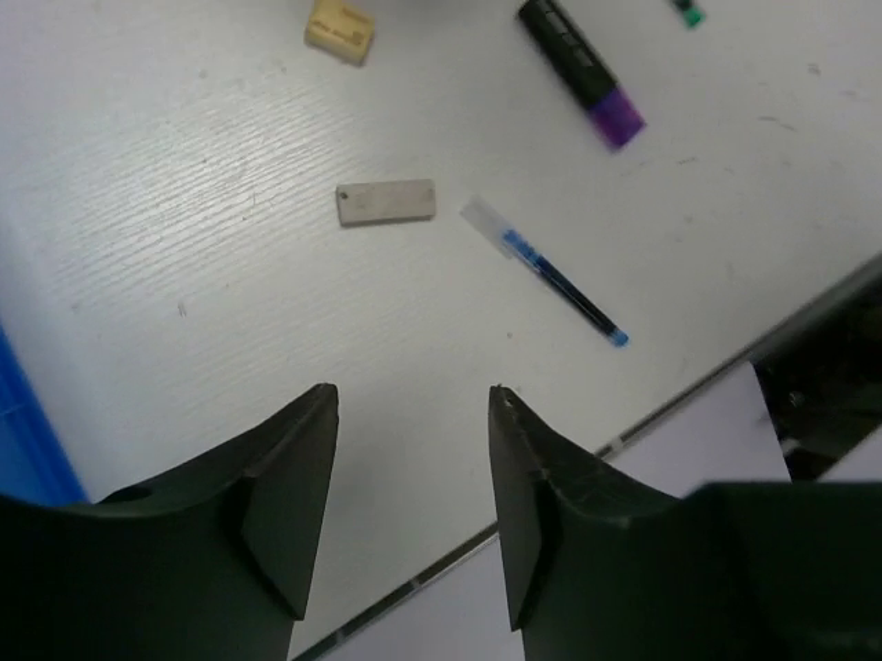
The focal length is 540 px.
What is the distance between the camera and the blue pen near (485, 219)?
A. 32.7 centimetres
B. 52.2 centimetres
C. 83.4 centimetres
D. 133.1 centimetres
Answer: A
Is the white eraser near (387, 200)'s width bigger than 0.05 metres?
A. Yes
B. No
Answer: B
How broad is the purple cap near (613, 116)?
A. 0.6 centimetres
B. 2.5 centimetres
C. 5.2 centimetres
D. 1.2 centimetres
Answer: B
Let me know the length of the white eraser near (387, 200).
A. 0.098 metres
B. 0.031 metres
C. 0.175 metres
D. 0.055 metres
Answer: D
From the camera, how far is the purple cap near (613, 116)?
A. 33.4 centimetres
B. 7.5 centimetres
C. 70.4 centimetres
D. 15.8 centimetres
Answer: A
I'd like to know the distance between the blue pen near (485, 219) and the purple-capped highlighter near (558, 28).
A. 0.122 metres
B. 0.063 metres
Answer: A
